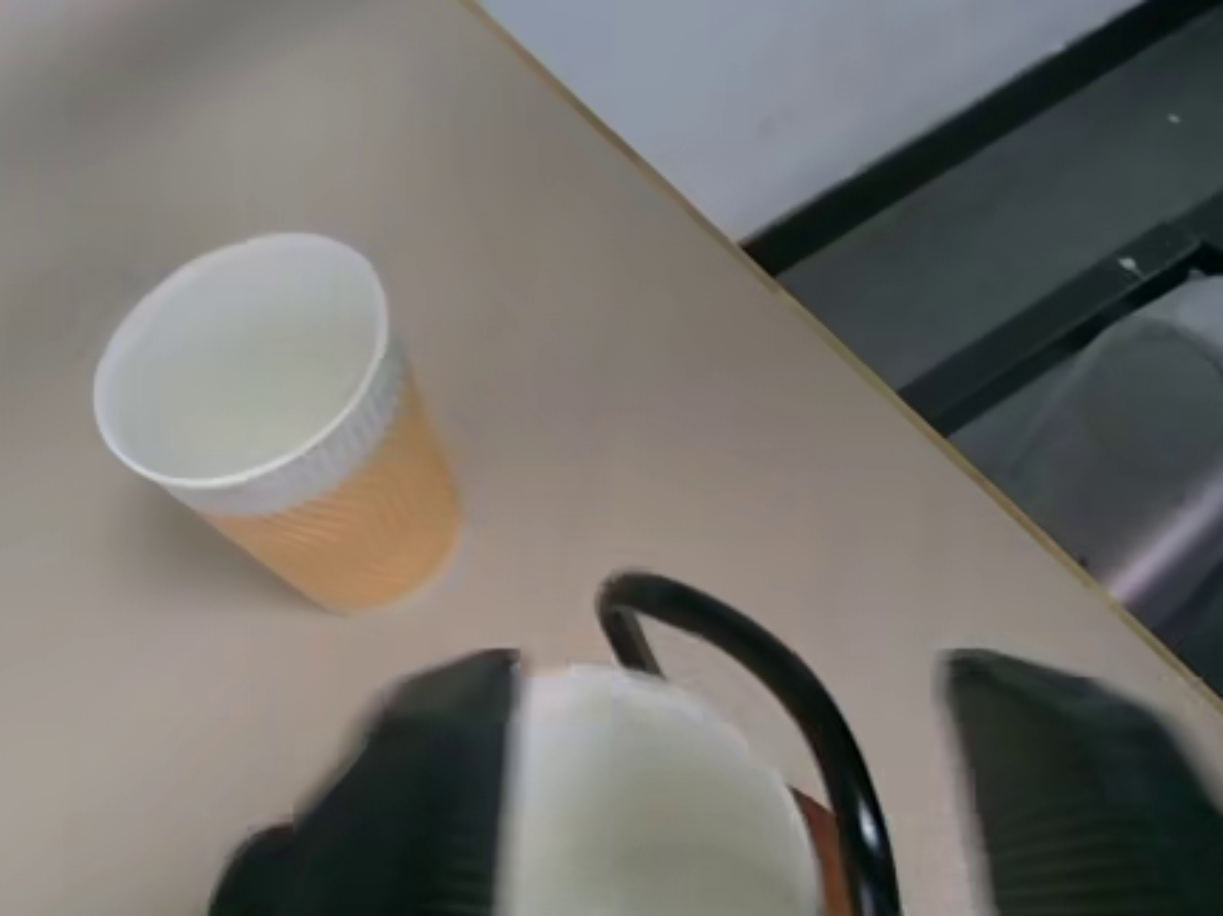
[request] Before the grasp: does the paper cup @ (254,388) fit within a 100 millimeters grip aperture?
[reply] yep
